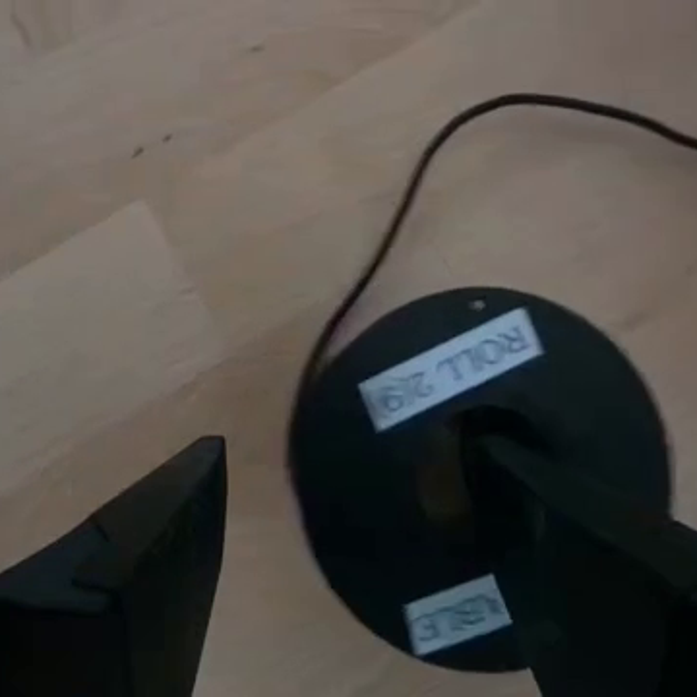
Operator: The small black spool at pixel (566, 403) — left of the gripper or not? Reply YES or NO.
Robot: NO.
Operator: Where does the small black spool lie vertically with respect to the gripper's line of approach, according to the wrist camera? Reply in plain English.
Robot: Roughly 1.1 centimetres up.
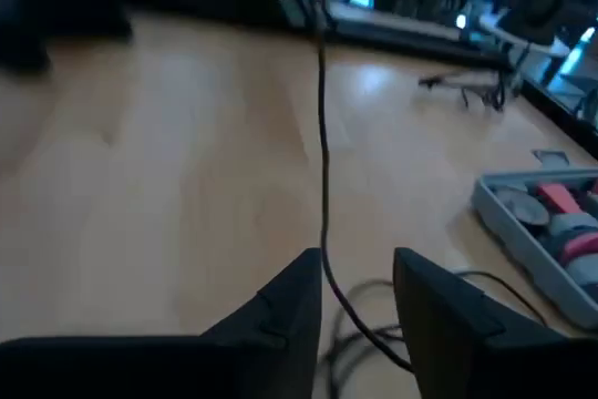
Operator: The tool kit — left of the gripper or not? Reply YES or NO.
Robot: NO.
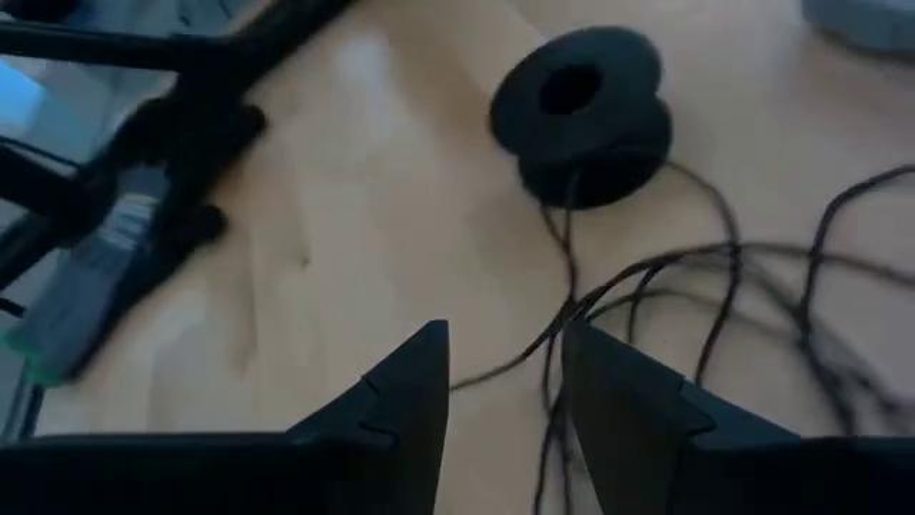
Operator: The small black two-disc spool — left of the gripper or not? Reply YES or NO.
Robot: NO.
